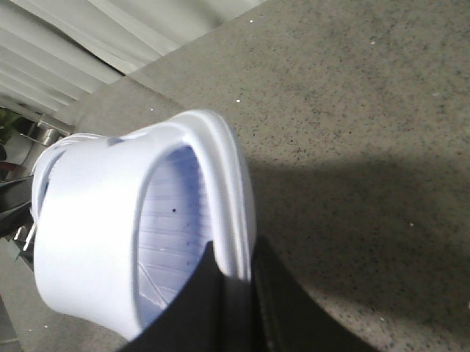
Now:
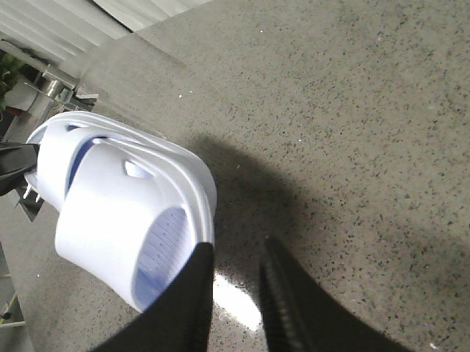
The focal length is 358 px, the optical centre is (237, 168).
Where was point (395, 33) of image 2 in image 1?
[387, 35]
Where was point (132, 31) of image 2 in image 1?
[125, 75]
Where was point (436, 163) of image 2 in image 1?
[450, 143]
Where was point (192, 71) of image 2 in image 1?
[191, 100]
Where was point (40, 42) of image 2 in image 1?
[33, 96]
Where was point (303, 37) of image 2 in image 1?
[298, 53]
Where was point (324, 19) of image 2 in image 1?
[316, 34]
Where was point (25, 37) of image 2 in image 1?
[17, 92]
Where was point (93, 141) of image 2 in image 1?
moved
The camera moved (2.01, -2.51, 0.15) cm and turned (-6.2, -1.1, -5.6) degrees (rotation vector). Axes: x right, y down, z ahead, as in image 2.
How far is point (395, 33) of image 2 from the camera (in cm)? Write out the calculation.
Same point in image 1: (387, 35)
Lens distortion: small
Corrected for the turn = (387, 35) rotated by (6.2, 1.1, 5.6) degrees = (417, 4)
Parallax in y = 4 - 33 = -29 px
Pixels from centre = 4 - 168 = -164 px
Depth = (focal length × move down - pixels from centre × move ahead) / parallax = (358 × (-2.51) - (-164) × 0.15) / (-29) = (-898.58 - (-24.6)) / (-29) = -873.98 / (-29) = 30.1 cm
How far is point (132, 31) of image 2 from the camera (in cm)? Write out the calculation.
Same point in image 1: (125, 75)
Lens distortion: small
Corrected for the turn = (125, 75) rotated by (6.2, 1.1, 5.6) degrees = (140, 22)
Parallax in y = 22 - 31 = -9 px, too small to triangulate
Depth ≈ 91.8 cm
